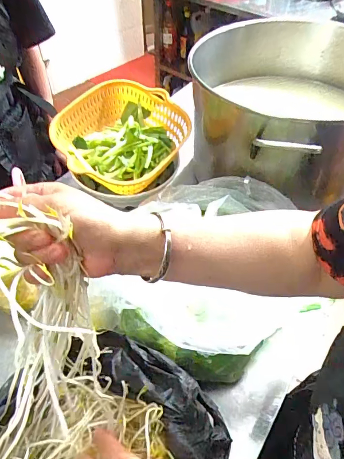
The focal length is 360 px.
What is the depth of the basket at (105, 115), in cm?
65.4
